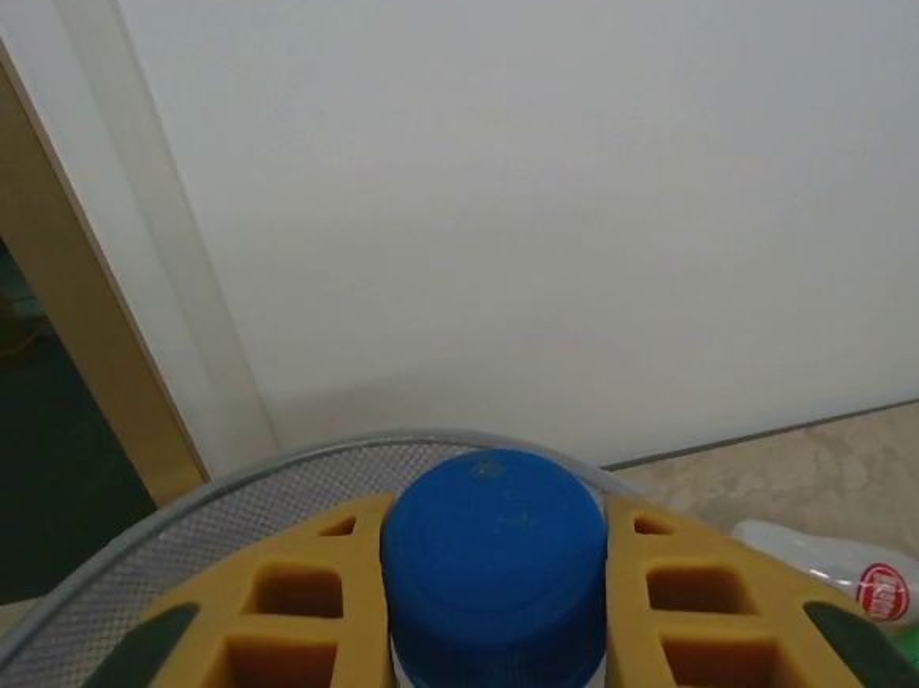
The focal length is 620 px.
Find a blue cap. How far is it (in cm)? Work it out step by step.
Location: (494, 544)
Edge pixels: (383, 568), (603, 568)
Size in the image = 603 - 383 = 220 px
Real size ≈ 2.7 cm
Depth = focal length · real size / size in the image = 620 · 2.7 / 220 = 7.6 cm
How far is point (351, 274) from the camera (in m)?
0.447
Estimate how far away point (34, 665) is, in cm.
20.4
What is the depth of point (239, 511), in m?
0.257
